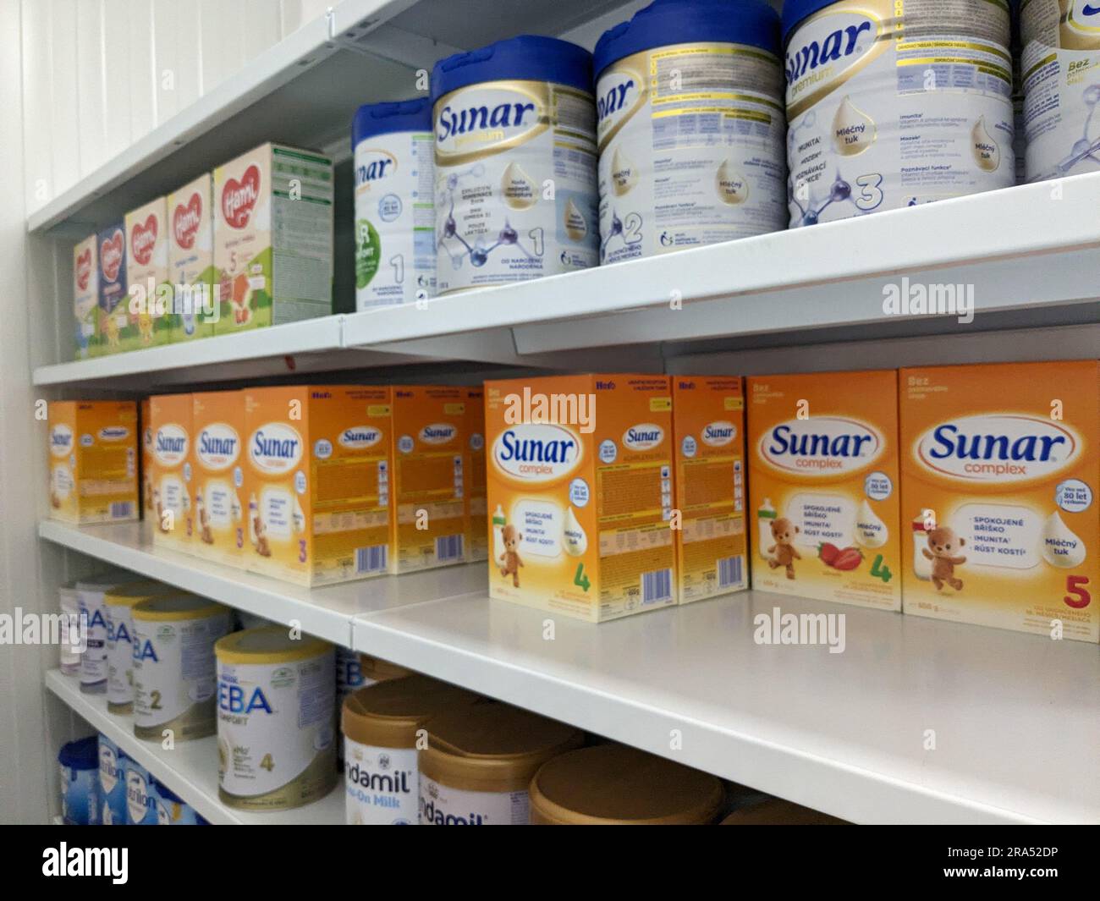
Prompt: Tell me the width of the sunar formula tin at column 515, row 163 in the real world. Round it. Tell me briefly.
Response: roughly 11 cm

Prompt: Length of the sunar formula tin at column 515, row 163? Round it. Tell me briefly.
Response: Looks like 18 cm.

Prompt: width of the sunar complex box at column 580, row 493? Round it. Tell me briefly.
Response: Looks like 14 cm.

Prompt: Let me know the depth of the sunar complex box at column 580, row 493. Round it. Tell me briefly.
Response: The camera is 89 cm from the sunar complex box at column 580, row 493.

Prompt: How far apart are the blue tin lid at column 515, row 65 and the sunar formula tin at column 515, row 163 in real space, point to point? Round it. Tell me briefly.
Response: 7 cm

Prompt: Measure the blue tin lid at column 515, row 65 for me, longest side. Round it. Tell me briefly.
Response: I'd guess 12 cm.

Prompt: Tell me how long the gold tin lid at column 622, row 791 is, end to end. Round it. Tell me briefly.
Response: My estimate is 14 cm.

